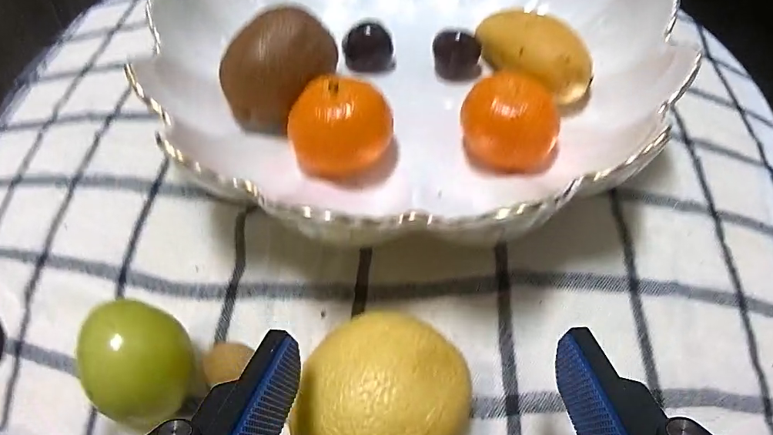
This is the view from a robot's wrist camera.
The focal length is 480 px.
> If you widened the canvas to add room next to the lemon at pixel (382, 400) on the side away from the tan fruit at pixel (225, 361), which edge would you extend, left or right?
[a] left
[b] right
[b]
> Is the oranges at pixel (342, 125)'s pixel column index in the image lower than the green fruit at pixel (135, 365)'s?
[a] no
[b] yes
[a]
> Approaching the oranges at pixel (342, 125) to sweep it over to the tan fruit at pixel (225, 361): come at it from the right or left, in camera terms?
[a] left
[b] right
[b]
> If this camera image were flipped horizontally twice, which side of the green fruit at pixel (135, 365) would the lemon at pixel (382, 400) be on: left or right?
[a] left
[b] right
[b]
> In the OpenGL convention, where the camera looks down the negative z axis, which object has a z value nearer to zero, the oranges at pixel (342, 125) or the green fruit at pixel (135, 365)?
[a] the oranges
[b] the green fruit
[b]
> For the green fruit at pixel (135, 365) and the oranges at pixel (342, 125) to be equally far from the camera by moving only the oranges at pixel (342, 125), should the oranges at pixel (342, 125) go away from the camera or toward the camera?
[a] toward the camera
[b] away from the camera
[a]
